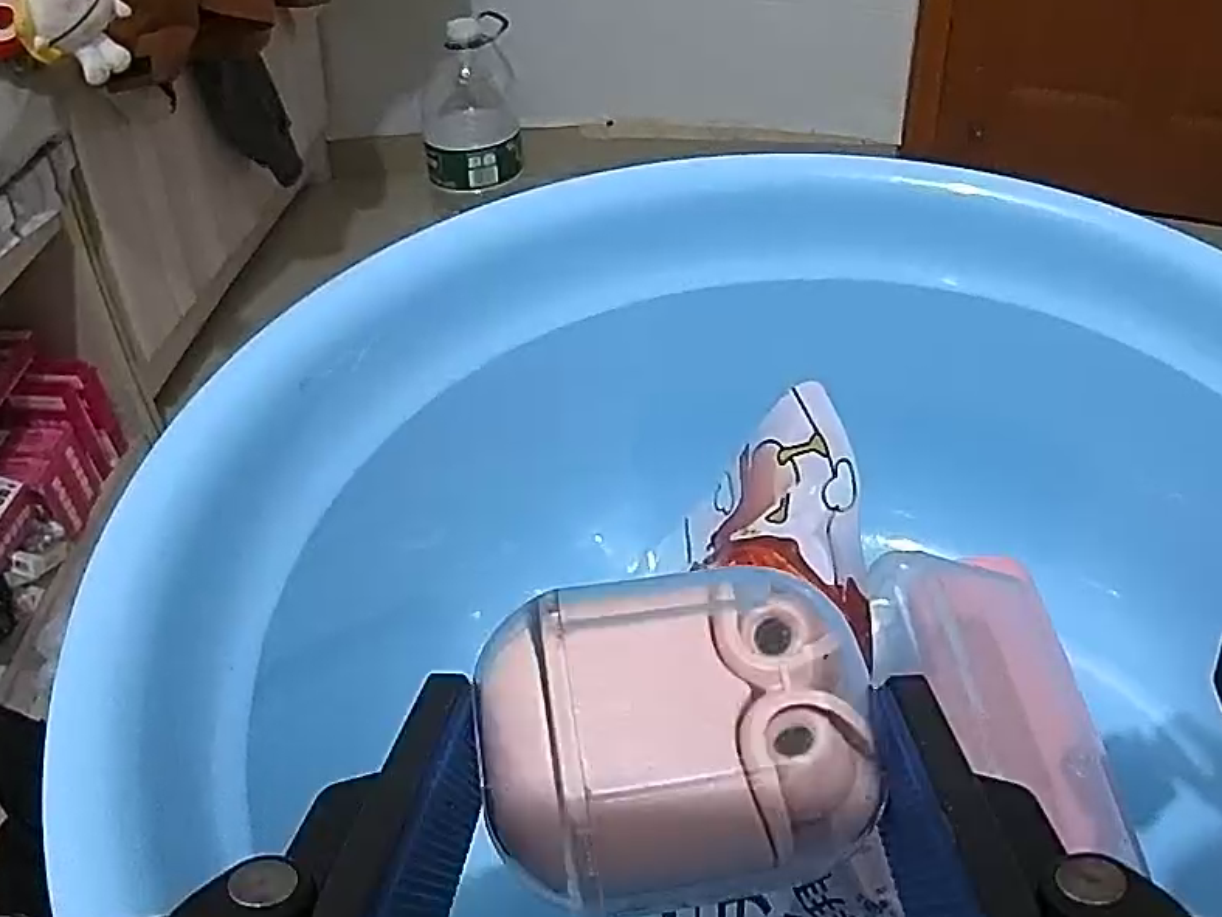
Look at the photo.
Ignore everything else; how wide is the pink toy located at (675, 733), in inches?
approximately 1.7 in
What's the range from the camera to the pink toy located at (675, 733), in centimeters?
approximately 10.1 cm
